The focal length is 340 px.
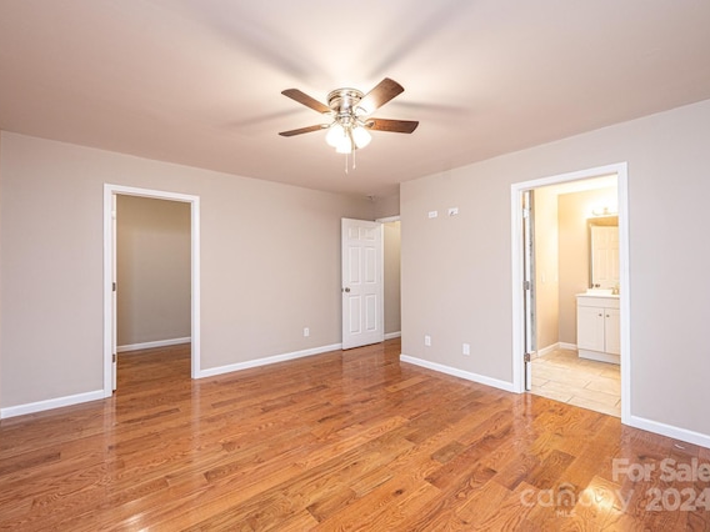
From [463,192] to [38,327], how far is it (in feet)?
14.6

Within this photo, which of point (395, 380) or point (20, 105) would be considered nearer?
point (20, 105)

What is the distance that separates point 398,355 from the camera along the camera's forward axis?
4965mm

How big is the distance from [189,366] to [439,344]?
10.7 feet

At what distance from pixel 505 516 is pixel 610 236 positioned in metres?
4.64

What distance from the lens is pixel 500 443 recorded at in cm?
250

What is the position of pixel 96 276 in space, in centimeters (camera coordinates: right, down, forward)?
(-257, 10, 326)

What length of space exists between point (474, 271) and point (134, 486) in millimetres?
3461

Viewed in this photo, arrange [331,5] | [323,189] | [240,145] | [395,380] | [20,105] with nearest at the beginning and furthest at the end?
[331,5] → [20,105] → [240,145] → [395,380] → [323,189]

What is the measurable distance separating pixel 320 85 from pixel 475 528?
2.62 m

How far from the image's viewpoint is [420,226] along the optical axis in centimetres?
440

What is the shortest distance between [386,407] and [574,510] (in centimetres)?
155

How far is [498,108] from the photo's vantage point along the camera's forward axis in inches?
98.9

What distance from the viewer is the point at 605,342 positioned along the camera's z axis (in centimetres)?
452

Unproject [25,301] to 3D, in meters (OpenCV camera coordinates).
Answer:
(-2.94, 0.32, 2.90)

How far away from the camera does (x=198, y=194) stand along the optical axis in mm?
3917

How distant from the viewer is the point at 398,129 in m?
2.20

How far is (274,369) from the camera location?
4284 millimetres

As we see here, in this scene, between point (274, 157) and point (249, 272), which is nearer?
point (274, 157)

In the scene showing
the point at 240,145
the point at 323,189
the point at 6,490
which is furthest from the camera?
the point at 323,189

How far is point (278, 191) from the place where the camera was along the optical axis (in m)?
4.64

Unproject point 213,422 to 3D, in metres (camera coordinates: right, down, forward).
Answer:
(-1.19, 1.31, 2.79)

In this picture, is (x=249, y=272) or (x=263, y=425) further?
(x=249, y=272)
